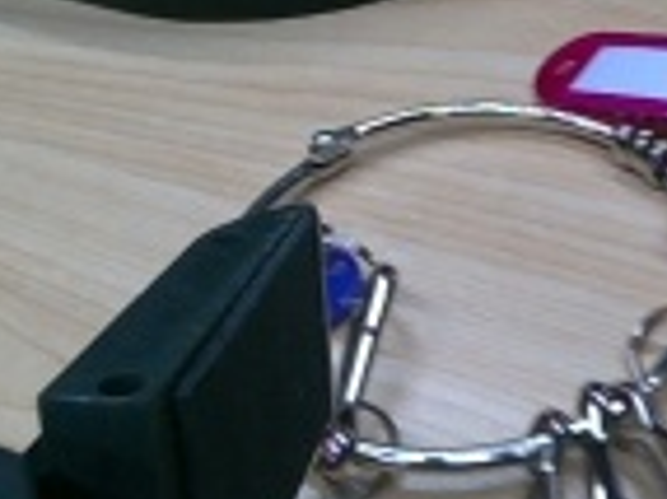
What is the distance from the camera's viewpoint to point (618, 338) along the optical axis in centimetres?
16.4

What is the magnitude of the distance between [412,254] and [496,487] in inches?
2.03

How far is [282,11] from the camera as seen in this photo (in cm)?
24.7

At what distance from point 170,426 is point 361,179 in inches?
5.29

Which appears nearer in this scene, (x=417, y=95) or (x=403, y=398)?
(x=403, y=398)

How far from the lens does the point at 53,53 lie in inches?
9.87

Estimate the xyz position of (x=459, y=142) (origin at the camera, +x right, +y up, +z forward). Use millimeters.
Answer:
(26, 22, 206)

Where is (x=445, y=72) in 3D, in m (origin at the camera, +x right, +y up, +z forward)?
(0.025, 0.039, 0.224)

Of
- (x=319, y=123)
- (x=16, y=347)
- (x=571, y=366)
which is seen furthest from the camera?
(x=319, y=123)

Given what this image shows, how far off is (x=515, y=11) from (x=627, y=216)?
0.074 meters

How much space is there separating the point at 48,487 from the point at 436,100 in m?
0.156

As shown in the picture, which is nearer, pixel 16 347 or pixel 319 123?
pixel 16 347

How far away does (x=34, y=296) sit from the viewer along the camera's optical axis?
19.6 centimetres

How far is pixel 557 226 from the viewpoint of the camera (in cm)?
18.5

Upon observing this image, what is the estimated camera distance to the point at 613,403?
0.485ft

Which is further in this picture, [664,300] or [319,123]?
[319,123]

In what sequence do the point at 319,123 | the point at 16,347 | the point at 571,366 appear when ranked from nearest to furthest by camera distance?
1. the point at 571,366
2. the point at 16,347
3. the point at 319,123

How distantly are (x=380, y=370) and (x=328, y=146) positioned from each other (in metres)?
0.053

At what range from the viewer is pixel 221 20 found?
0.250 m

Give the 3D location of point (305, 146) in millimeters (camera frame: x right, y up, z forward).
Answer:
(-4, 21, 213)

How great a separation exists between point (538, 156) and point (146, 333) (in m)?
0.133

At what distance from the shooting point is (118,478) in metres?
0.072

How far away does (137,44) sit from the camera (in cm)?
24.9
